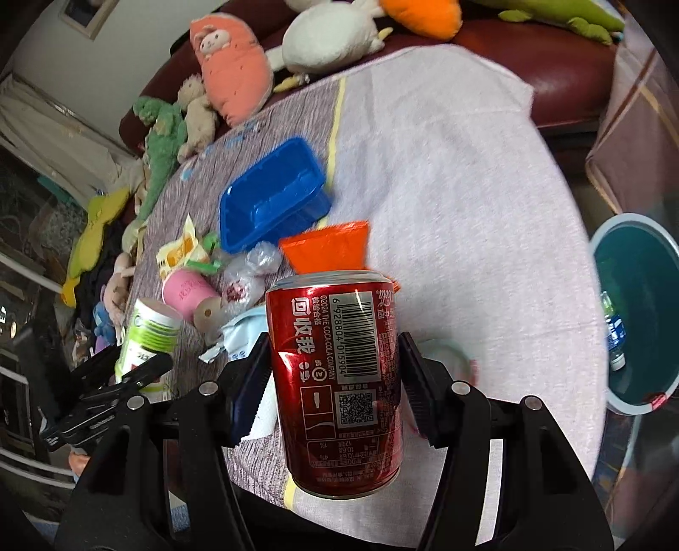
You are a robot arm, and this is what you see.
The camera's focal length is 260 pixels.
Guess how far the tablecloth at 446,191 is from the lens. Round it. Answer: 23 centimetres
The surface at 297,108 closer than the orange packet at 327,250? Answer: no
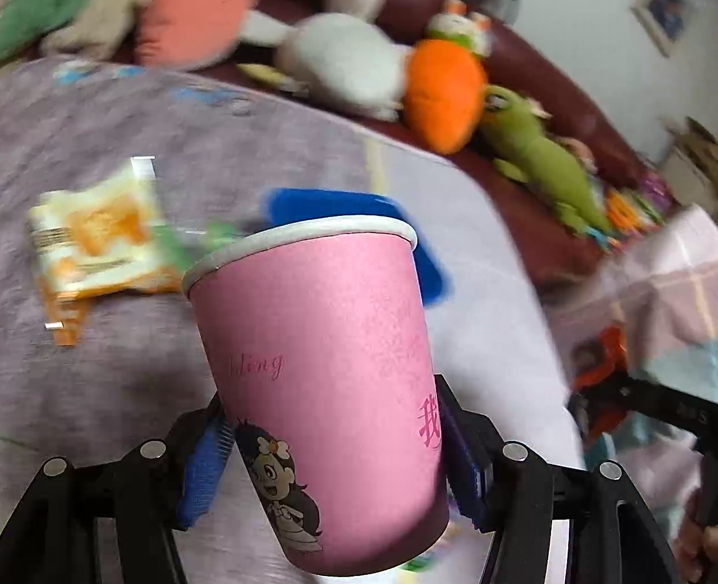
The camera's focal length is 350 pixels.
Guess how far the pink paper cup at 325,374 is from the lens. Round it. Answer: 7 centimetres
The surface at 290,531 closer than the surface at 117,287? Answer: yes
